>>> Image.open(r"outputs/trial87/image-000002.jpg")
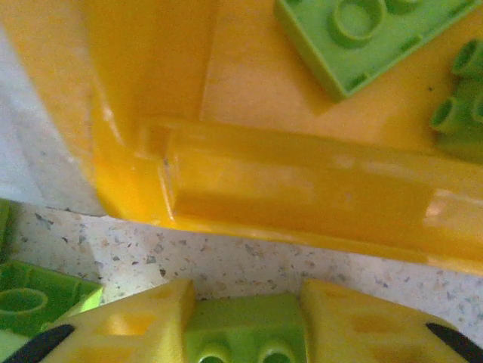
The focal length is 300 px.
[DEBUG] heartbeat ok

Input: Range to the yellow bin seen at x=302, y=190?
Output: 5.1cm.
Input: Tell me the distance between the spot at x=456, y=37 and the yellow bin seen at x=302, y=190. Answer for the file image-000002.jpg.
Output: 7.7cm.
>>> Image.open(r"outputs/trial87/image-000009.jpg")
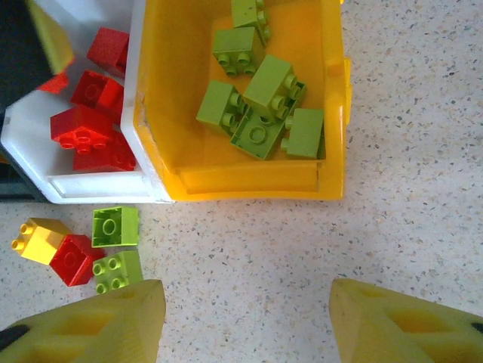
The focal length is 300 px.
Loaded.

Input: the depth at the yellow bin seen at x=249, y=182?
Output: 19.0cm.
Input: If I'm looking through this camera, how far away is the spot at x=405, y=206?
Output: 19.2cm.
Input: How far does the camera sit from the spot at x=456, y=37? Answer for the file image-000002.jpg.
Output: 8.6cm.
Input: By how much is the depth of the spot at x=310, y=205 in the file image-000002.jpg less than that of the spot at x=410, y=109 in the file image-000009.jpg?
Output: 14.8cm.
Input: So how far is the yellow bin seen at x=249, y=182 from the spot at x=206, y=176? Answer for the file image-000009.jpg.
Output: 2.9cm.
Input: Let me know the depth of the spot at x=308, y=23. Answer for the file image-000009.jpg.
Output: 23.5cm.
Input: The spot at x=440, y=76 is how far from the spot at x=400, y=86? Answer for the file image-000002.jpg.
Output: 1.2cm.
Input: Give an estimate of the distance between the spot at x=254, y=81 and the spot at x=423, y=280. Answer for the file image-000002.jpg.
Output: 8.2cm.
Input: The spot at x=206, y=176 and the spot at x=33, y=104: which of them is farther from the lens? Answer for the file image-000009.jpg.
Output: The spot at x=33, y=104.
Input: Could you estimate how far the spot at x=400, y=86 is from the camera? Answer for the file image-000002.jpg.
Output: 8.7cm.
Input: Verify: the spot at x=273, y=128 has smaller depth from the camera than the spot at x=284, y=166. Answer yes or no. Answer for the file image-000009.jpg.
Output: No.
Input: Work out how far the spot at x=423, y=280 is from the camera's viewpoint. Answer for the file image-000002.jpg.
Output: 9.4cm.
